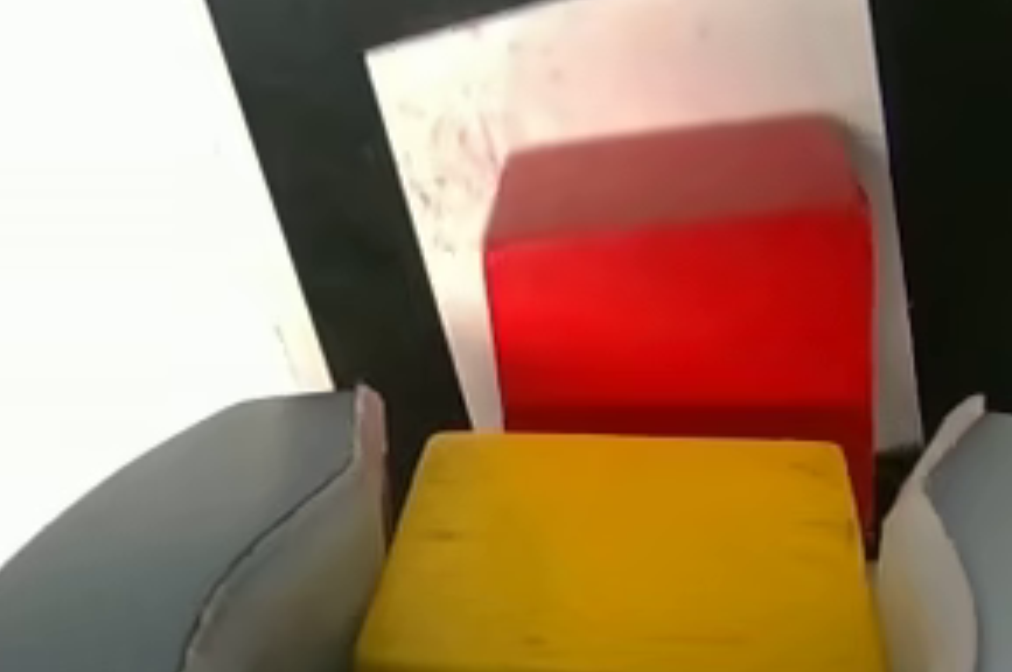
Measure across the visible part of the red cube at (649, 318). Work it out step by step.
True size ≈ 4.0 cm
Opposite edges: (488, 318), (877, 318)
Size in pixels = 877 - 488 = 389 px
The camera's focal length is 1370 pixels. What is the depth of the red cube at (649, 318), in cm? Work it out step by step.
Distance = focal length · true size / size in pixels = 1370 · 4.0 / 389 = 14.1 cm
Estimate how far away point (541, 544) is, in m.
0.120
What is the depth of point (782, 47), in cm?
16.7
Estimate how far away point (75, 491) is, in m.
0.215
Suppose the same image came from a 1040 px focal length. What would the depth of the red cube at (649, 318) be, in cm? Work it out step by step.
Distance = focal length · true size / size in pixels = 1040 · 4.0 / 389 = 10.7 cm
